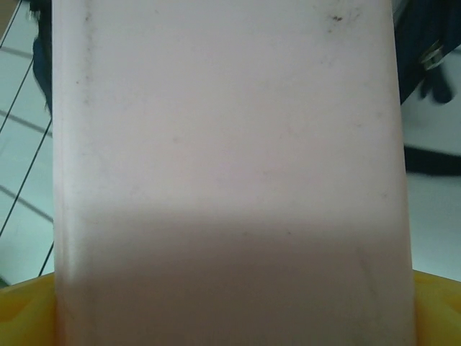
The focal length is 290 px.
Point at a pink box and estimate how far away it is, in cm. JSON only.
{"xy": [230, 144], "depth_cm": 7.0}
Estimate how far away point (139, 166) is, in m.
0.069
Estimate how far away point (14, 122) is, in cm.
42.9
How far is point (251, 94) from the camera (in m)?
0.071
